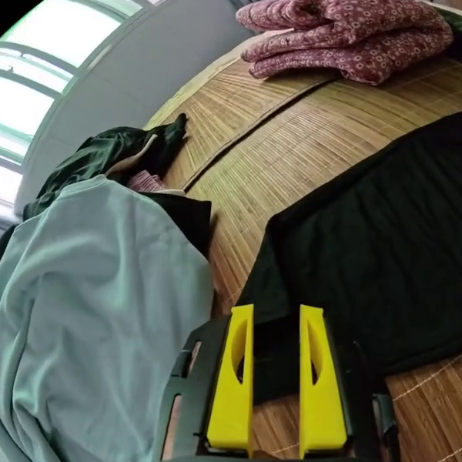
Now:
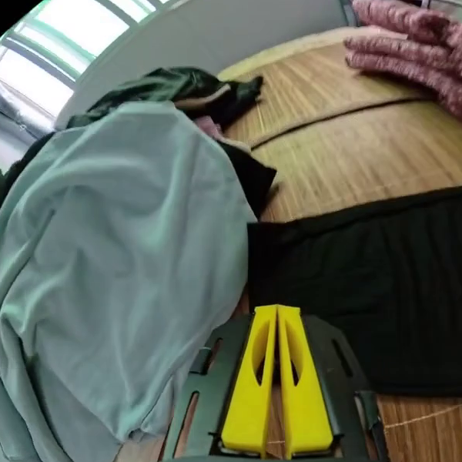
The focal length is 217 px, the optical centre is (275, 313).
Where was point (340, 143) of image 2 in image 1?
[261, 155]
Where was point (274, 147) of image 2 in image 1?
[206, 180]
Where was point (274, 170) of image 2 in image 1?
[209, 202]
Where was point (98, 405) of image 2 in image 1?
[118, 458]
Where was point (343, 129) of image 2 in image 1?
[261, 141]
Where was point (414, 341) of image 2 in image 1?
[374, 319]
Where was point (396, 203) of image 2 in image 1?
[323, 192]
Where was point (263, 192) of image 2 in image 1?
[207, 225]
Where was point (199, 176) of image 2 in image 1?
[142, 233]
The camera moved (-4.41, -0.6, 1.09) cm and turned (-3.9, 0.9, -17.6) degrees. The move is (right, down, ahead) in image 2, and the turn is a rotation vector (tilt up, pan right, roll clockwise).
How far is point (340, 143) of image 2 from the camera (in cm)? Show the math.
Same point in image 1: (261, 155)
Lens distortion: too large to triangulate
Depth ≈ 25.0 cm
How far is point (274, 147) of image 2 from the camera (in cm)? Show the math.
Same point in image 1: (206, 180)
Lens distortion: too large to triangulate
Depth ≈ 29.8 cm
